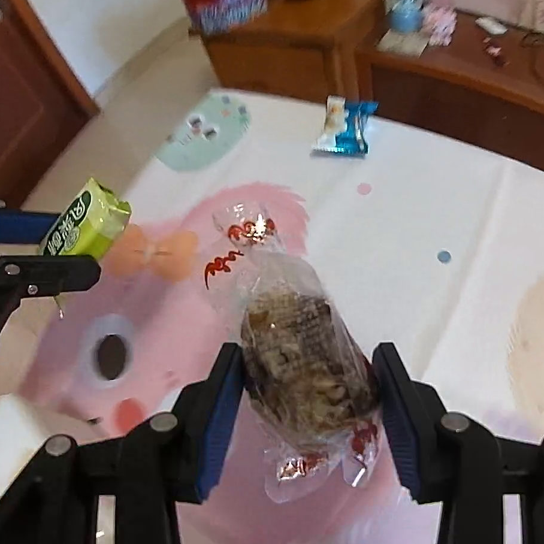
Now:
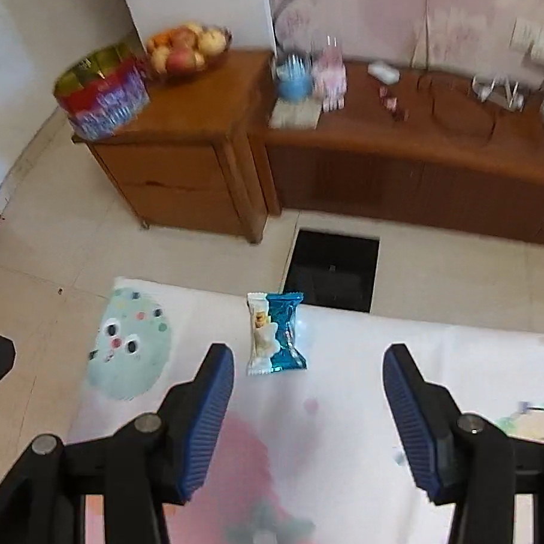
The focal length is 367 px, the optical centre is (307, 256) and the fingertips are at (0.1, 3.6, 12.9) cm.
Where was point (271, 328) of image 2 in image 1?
[342, 115]
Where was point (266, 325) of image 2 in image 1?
[339, 113]
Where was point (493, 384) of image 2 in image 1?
out of view
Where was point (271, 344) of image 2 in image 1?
[339, 125]
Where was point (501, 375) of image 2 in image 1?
out of view
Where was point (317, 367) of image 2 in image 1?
[376, 163]
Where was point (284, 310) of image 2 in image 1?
[357, 108]
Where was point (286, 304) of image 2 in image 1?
[360, 106]
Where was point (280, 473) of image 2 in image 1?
[315, 241]
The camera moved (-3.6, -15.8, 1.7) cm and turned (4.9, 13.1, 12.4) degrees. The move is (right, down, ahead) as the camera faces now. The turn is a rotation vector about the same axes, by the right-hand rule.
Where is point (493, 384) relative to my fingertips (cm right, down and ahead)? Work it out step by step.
Same point in image 1: out of view, so can't triangulate
Estimated depth ~ 28.4 cm
Right of the camera ~ 16.6 cm
Down from the camera ~ 11.4 cm
Offset = (right, down, depth) - fingertips = (16.6, 11.4, 28.4) - (0.1, 3.6, 12.9) = (16.5, 7.8, 15.5) cm
Between the fingers? no
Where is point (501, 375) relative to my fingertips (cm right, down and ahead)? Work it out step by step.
Same point in image 1: out of view, so can't triangulate
Estimated depth ~ 28.7 cm
Right of the camera ~ 17.6 cm
Down from the camera ~ 10.7 cm
Offset = (right, down, depth) - fingertips = (17.6, 10.7, 28.7) - (0.1, 3.6, 12.9) = (17.5, 7.1, 15.8) cm
Between the fingers? no
